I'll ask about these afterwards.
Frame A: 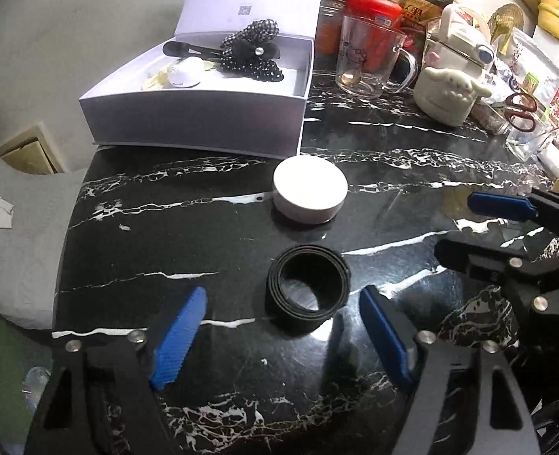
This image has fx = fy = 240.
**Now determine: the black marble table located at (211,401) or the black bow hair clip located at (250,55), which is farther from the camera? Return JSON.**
{"estimate": "black bow hair clip"}

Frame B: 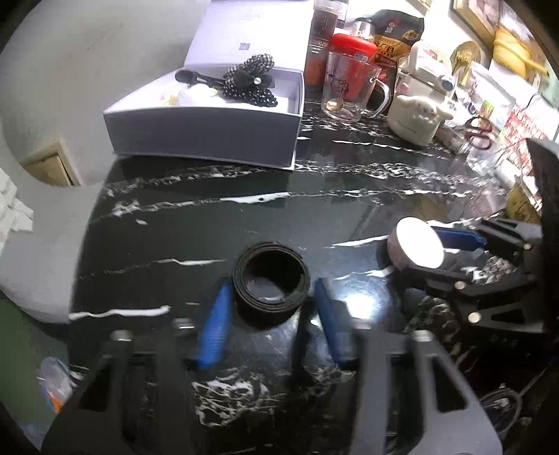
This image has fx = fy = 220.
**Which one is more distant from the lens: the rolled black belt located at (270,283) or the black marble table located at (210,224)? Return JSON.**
{"estimate": "black marble table"}

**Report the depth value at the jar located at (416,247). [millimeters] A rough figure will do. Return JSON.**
{"estimate_mm": 138}

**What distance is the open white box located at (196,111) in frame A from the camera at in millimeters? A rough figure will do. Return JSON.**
{"estimate_mm": 169}

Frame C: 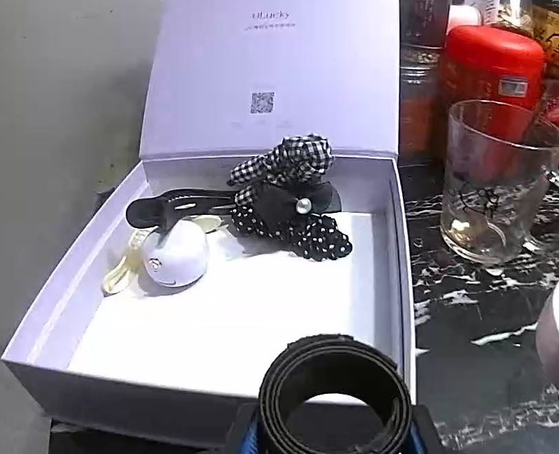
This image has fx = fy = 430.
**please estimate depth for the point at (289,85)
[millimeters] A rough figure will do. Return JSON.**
{"estimate_mm": 352}

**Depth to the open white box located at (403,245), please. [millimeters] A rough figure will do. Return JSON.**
{"estimate_mm": 253}

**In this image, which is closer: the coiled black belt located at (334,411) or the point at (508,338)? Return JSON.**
{"estimate": "coiled black belt located at (334,411)"}

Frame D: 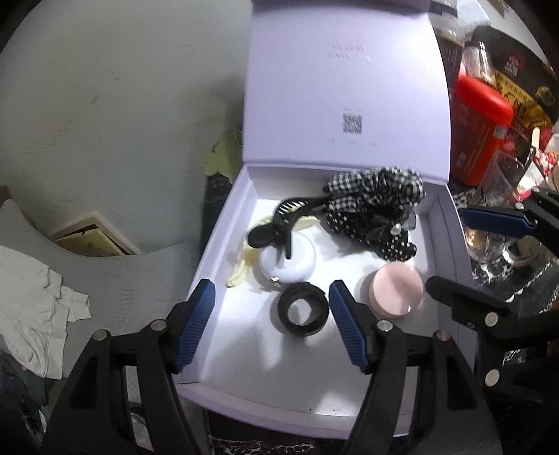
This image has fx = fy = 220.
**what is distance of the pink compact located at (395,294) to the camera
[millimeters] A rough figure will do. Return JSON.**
{"estimate_mm": 155}

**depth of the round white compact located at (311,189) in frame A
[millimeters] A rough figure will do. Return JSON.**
{"estimate_mm": 156}

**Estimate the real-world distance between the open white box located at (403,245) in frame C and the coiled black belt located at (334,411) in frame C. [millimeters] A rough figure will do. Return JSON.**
{"estimate_mm": 122}

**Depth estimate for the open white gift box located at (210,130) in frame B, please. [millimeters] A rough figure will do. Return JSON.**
{"estimate_mm": 182}

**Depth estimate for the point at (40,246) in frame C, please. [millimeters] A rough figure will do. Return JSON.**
{"estimate_mm": 609}

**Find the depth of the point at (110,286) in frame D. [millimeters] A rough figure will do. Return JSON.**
{"estimate_mm": 524}

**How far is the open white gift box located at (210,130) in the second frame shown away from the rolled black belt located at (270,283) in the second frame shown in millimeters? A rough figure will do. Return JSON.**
{"estimate_mm": 147}

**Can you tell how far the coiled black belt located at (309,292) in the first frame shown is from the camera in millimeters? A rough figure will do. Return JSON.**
{"estimate_mm": 140}

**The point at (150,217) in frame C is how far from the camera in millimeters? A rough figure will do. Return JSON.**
{"estimate_mm": 297}

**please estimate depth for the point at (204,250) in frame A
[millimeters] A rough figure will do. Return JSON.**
{"estimate_mm": 149}

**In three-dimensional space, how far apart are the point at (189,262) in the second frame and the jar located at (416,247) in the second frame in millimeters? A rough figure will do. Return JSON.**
{"estimate_mm": 168}

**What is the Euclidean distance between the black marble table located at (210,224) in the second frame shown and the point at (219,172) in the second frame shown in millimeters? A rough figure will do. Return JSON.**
{"estimate_mm": 63}

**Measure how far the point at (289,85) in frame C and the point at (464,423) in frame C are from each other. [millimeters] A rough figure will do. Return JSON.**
{"estimate_mm": 291}

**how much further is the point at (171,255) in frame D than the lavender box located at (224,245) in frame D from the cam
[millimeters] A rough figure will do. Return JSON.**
{"estimate_mm": 401}

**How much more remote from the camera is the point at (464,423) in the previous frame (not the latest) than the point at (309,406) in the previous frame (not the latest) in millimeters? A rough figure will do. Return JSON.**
{"estimate_mm": 36}

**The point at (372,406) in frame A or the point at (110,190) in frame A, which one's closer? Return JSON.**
{"estimate": "point at (372,406) in frame A"}

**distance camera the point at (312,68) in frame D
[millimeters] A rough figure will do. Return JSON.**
{"estimate_mm": 177}

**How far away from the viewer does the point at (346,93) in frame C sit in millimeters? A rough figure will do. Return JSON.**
{"estimate_mm": 343}

